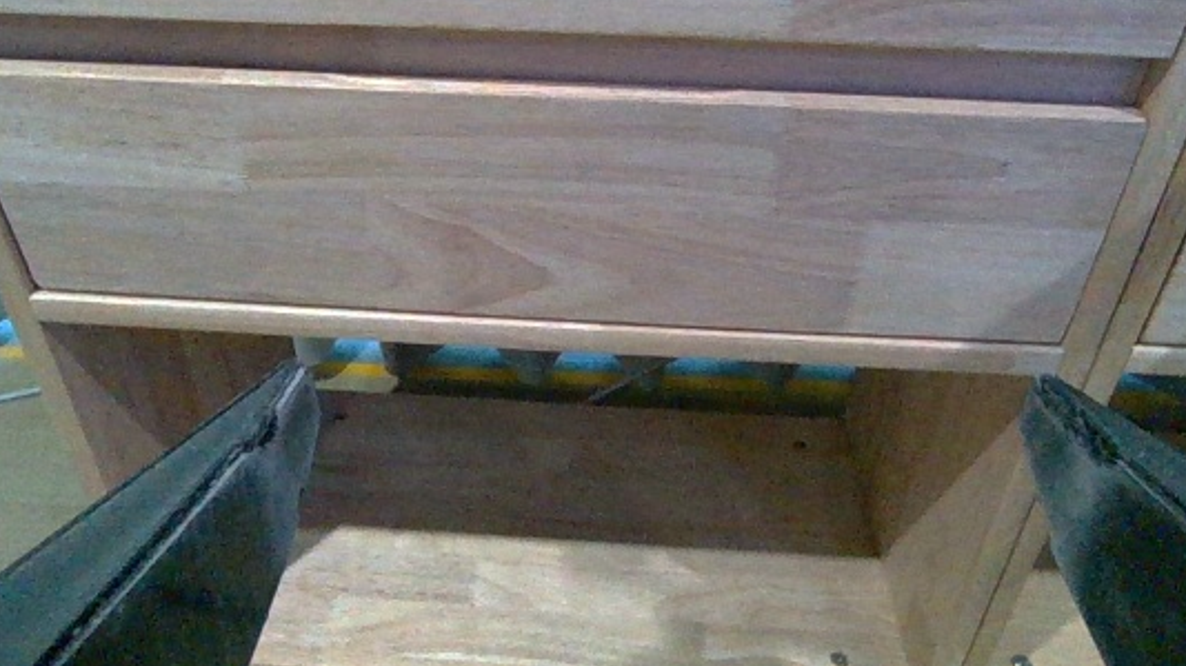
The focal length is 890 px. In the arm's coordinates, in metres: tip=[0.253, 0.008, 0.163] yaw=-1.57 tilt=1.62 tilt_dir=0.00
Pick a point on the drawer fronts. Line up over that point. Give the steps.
Drawer fronts: pixel (547, 205)
Going straight down, the gripper lands: below the picture
Offset right in the picture ≈ -0.022 m
Offset up in the picture ≈ 0.297 m
Picture right, in the arm's axes = (cos(yaw), sin(yaw)) = (cos(-1.57), sin(-1.57)) = (0.001, -1.000)
Picture up, in the arm's axes = (-sin(yaw), cos(yaw)) = (1.000, 0.001)
Move = offset right × picture right + offset up × picture up = -0.022 × (0.001, -1.000) + 0.297 × (1.000, 0.001) = (0.297, 0.022) m
Goal = tip + move = (0.253, 0.008) + (0.297, 0.022) = (0.550, 0.030) m
Distance to move = √(0.297² + 0.022²) = 0.298 m
Lined up before moving (within 0.02 m)? 0.298 ≥ 0.02, so no
